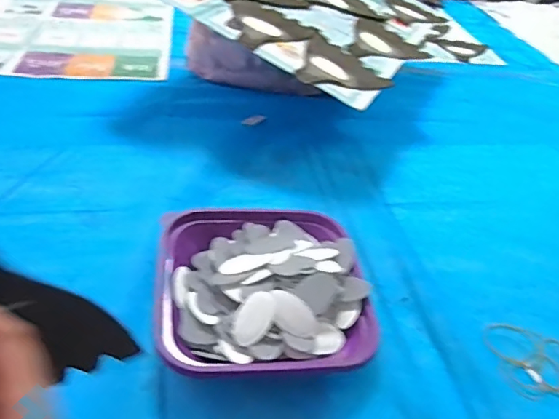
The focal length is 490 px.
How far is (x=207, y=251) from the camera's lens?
471 mm

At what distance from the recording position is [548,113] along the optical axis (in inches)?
32.04

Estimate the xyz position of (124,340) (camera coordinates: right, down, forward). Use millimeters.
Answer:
(-108, 91, 340)

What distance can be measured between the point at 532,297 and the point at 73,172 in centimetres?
52.4

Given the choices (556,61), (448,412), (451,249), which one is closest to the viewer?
(448,412)

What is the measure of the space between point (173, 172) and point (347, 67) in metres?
0.254

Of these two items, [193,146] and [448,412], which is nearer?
[448,412]

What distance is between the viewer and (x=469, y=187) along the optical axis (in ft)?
2.088

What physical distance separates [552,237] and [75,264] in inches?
21.09

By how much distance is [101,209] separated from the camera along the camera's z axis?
20.97 inches

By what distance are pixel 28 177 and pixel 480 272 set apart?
514 millimetres

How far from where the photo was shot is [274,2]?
2.242ft

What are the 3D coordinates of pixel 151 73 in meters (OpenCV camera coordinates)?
(-0.205, -0.219, 0.787)

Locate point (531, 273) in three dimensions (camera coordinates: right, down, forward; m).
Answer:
(0.272, 0.069, 0.529)

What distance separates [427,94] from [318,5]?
241 millimetres

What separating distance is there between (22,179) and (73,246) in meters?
0.133

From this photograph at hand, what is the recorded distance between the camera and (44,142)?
61.4 centimetres

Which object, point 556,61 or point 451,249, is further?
point 556,61

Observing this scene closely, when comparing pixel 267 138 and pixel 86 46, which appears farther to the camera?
pixel 86 46

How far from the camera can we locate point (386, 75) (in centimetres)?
63.4

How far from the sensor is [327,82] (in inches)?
22.49

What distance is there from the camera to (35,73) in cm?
75.0

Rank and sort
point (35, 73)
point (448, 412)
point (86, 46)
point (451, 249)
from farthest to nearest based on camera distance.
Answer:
point (86, 46), point (35, 73), point (451, 249), point (448, 412)
